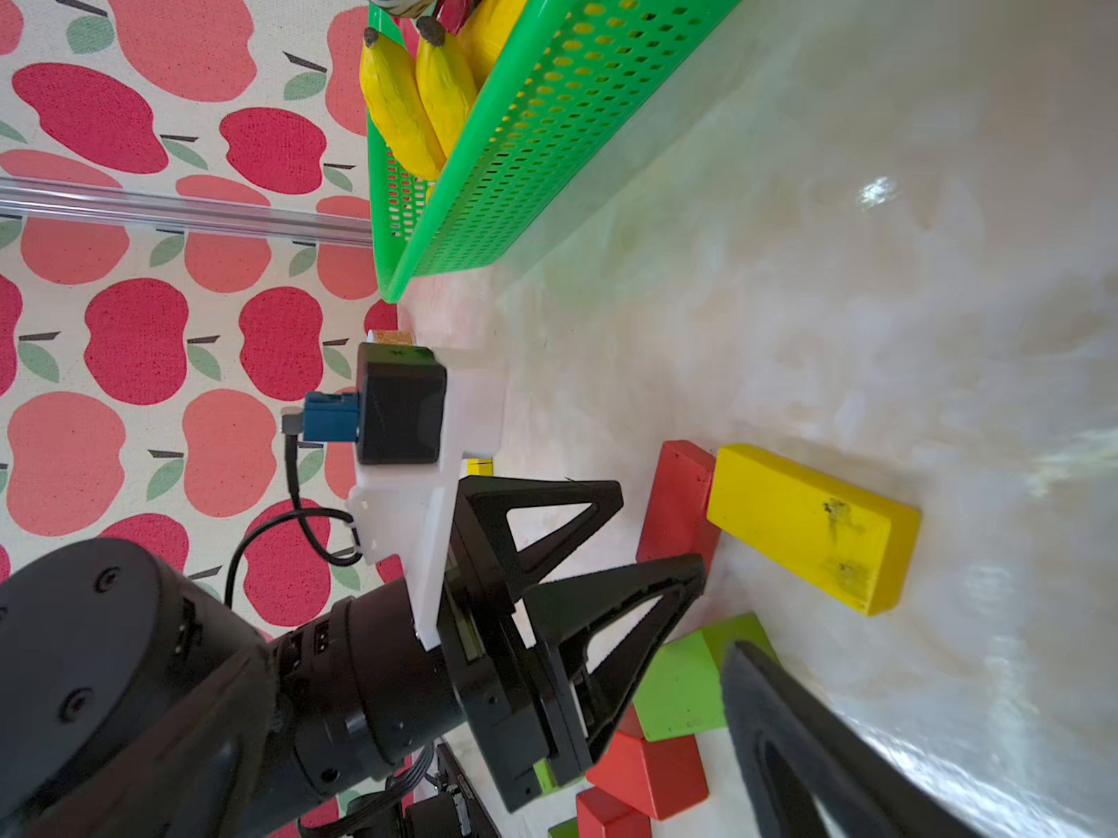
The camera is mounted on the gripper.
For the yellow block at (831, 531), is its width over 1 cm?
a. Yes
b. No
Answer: a
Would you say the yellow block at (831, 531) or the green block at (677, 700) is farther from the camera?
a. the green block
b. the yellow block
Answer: a
